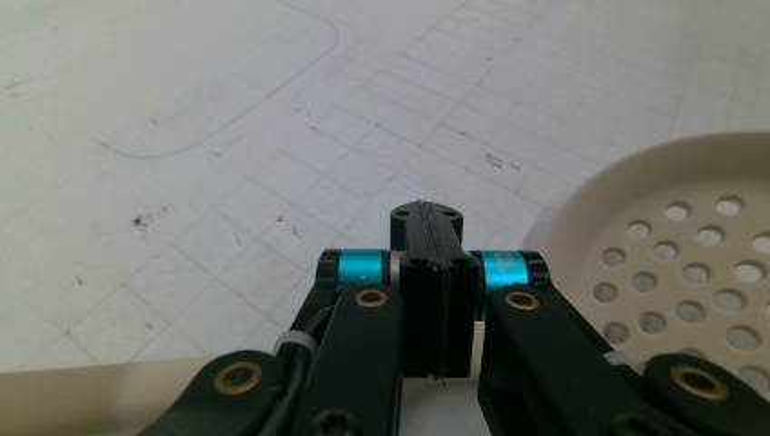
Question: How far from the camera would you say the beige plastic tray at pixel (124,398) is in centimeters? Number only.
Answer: 10.2

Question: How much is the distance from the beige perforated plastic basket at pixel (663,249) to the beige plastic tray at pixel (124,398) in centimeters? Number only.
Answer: 17.1

